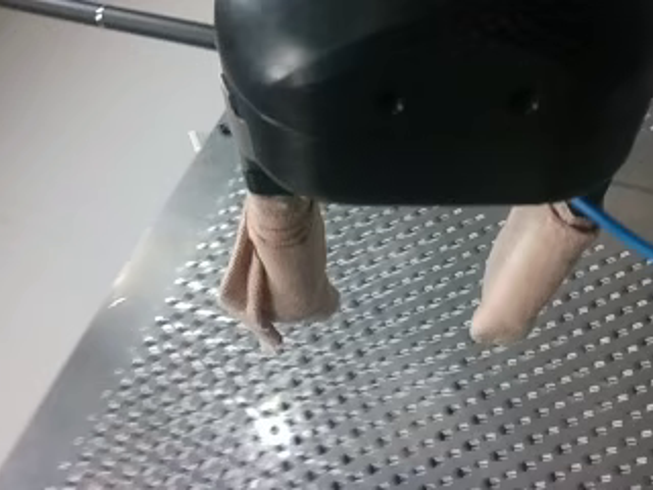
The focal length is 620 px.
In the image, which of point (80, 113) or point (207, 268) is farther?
point (80, 113)

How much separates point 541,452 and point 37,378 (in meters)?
0.408

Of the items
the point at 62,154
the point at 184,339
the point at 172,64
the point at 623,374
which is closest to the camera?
the point at 623,374

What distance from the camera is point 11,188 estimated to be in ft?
2.150

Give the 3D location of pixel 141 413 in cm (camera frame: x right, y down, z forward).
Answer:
(-14.4, 13.2, 49.7)

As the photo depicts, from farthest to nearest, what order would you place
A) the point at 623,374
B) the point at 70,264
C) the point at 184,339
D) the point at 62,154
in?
the point at 62,154
the point at 70,264
the point at 184,339
the point at 623,374

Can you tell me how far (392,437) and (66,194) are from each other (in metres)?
0.406

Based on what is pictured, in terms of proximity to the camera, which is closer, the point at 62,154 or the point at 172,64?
the point at 62,154

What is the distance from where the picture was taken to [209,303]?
53.9 centimetres

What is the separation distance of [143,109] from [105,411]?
33.2 centimetres

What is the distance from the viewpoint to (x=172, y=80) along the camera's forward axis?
27.66 inches

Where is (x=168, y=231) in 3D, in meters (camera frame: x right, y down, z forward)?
(-0.145, -0.012, 0.585)

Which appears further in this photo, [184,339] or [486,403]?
[184,339]

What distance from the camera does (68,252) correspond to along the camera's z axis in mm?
600

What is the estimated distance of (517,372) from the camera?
455 mm

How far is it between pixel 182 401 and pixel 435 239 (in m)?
0.245

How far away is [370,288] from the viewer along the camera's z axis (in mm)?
516

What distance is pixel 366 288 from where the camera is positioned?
0.517m

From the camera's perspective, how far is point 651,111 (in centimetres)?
55.6

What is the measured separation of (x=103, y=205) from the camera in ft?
2.044

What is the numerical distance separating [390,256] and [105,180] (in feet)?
0.998

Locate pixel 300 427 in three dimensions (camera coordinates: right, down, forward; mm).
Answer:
(-19, 138, 466)

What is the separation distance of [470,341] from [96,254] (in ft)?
1.150
